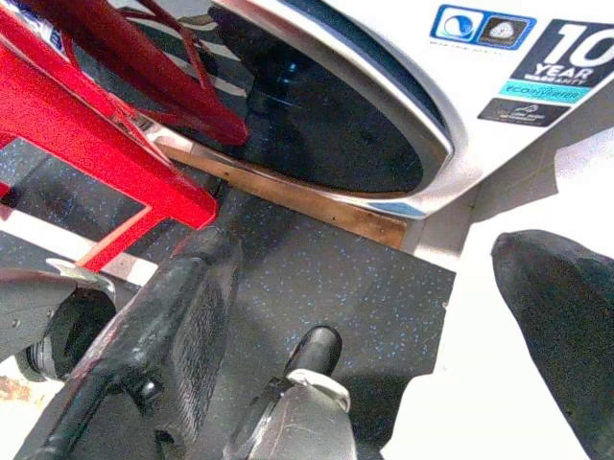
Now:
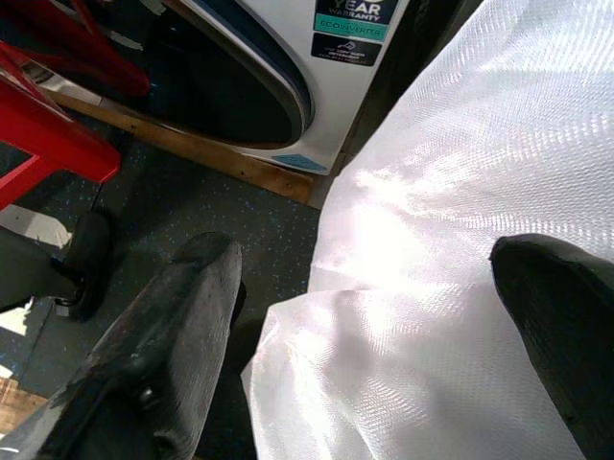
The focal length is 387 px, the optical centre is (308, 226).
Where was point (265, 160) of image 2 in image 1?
[358, 205]
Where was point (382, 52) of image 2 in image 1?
[566, 113]
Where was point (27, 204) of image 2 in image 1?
[132, 251]
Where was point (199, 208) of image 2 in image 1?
[293, 255]
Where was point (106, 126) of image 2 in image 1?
[203, 173]
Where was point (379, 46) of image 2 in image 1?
[567, 108]
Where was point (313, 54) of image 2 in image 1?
[480, 116]
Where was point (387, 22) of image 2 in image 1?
[593, 85]
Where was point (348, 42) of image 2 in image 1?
[531, 106]
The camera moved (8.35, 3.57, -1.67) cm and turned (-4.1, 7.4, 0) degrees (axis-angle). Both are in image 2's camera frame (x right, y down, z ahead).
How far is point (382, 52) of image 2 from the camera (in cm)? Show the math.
Match in image 1: (566, 113)
Lens distortion: small
Corrected for the turn = (566, 113) rotated by (4.1, -7.4, 0) degrees = (504, 92)
Disparity in x = 504 - 382 = 122 px
Pixels from centre = 504 - 308 = 196 px
Depth = (focal length · move right - pixels from centre · move ahead) / disparity = (387 · 8.35 - 196 · (-1.67)) / 122 = (3231.45 - (-327.32)) / 122 = 3558.77 / 122 = 29.2 cm
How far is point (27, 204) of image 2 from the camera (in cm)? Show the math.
Match in image 1: (132, 251)
Lens distortion: small
Corrected for the turn = (132, 251) rotated by (4.1, -7.4, 0) degrees = (68, 224)
Disparity in x = 68 - 27 = 41 px
Pixels from centre = 68 - 308 = -240 px
Depth = (focal length · move right - pixels from centre · move ahead) / disparity = (387 · 8.35 - (-240) · (-1.67)) / 41 = (3231.45 - 400.8) / 41 = 2830.65 / 41 = 69.0 cm
